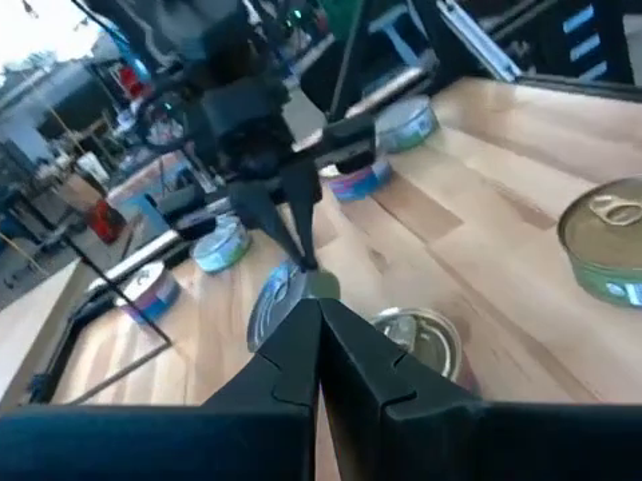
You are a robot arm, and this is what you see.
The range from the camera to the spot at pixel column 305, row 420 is 4 cm.
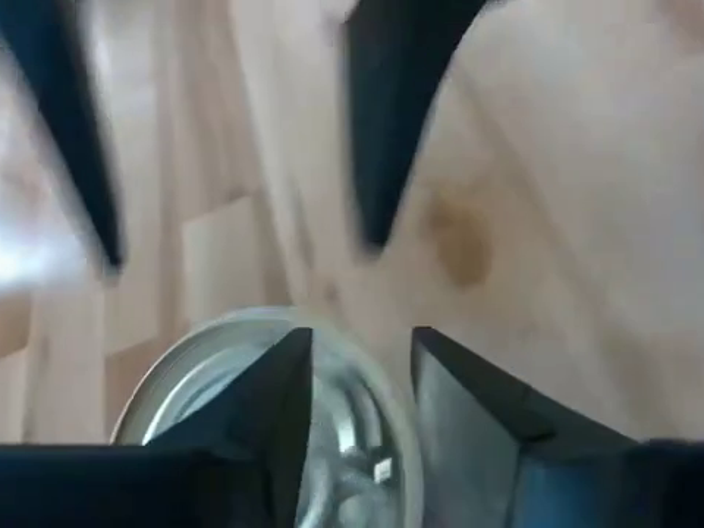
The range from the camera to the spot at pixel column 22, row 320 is 22 cm.
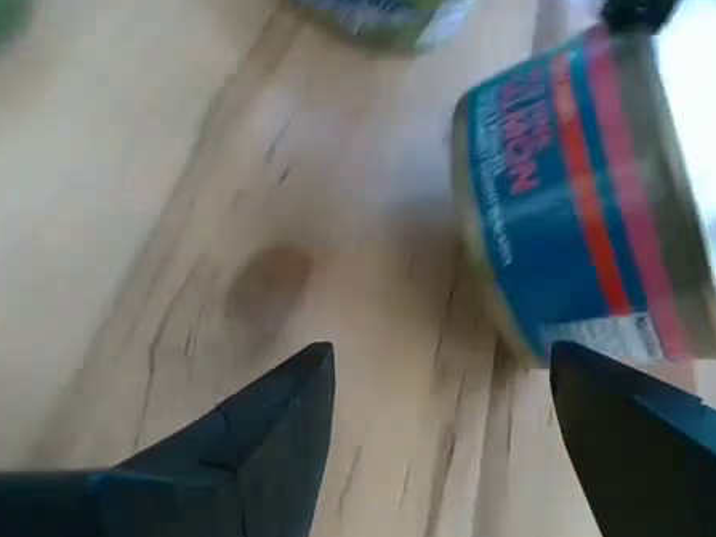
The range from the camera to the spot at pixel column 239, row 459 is 6 cm.
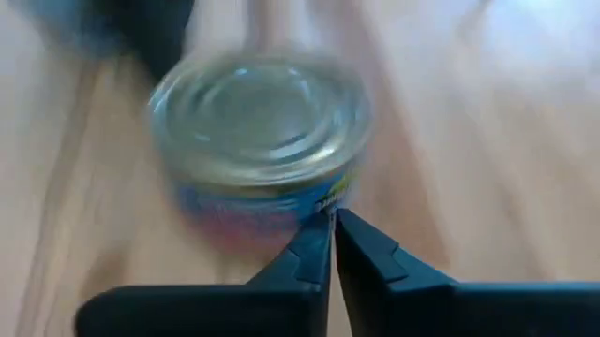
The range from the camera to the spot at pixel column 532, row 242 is 14 cm.
